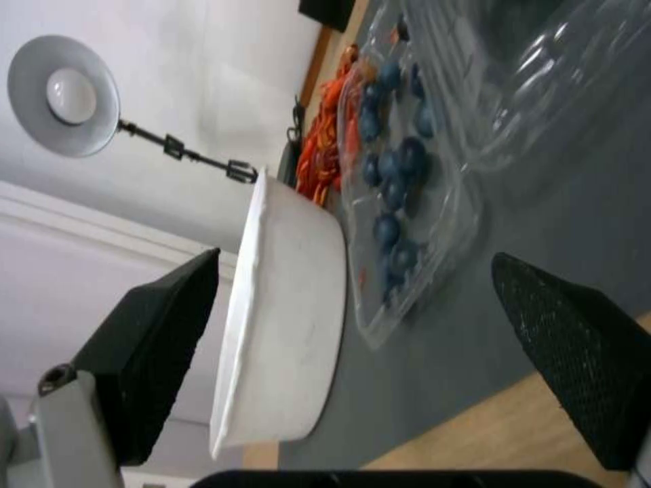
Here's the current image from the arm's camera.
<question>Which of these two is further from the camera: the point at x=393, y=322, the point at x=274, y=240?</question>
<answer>The point at x=274, y=240.</answer>
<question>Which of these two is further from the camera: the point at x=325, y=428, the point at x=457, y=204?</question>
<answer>The point at x=325, y=428.</answer>
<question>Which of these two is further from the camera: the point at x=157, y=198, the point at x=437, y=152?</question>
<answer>The point at x=157, y=198.</answer>
